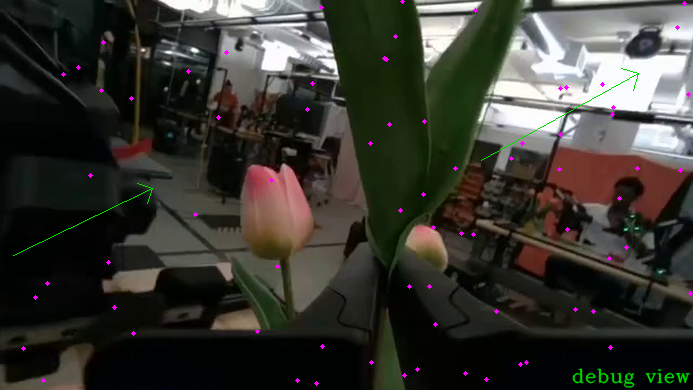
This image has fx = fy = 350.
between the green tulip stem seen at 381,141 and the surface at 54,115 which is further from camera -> the surface at 54,115
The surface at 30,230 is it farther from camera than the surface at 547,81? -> no
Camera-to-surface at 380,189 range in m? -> 0.09 m
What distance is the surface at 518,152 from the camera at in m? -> 4.95 m
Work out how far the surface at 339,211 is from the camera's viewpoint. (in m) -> 5.07 m
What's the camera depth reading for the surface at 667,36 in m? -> 3.37 m
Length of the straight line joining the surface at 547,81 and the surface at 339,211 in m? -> 3.39 m
